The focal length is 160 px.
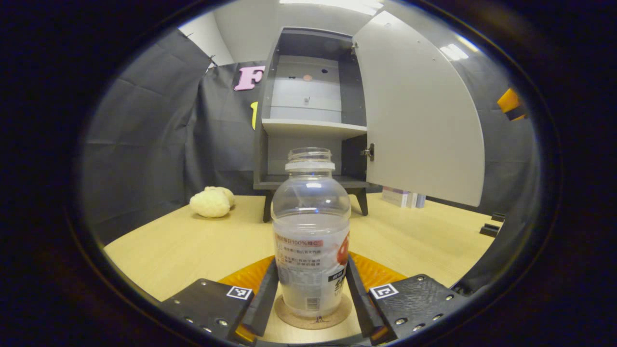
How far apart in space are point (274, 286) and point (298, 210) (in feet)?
0.27

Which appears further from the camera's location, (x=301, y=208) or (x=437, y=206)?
(x=437, y=206)

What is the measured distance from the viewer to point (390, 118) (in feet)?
1.16

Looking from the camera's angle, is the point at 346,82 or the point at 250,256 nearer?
the point at 250,256

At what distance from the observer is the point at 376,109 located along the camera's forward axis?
413 millimetres

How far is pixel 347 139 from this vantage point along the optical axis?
66.0 cm

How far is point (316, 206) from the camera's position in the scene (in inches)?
4.04

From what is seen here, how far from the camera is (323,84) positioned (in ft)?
2.33

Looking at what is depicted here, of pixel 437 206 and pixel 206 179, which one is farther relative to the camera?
pixel 206 179

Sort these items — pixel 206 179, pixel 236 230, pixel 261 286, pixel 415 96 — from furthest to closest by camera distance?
pixel 206 179 > pixel 236 230 > pixel 415 96 > pixel 261 286

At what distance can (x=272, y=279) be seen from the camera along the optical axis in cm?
9.6

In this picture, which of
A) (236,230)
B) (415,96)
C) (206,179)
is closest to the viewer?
(415,96)

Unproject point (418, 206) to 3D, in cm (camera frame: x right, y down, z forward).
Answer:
(51.3, 16.4, 56.4)

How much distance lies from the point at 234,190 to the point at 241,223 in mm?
575

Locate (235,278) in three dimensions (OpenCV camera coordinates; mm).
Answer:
(-57, 92, 85)

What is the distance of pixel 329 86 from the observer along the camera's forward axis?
28.24 inches

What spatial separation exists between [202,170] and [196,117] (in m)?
0.46

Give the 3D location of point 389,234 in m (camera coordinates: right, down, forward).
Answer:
(0.228, 0.187, 0.356)

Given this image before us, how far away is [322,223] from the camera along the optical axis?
10.0cm

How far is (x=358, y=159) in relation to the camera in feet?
1.85

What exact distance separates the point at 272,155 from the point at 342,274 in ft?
2.10

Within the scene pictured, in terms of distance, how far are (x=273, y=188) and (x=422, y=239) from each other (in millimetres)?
454

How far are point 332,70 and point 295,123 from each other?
64.3 centimetres
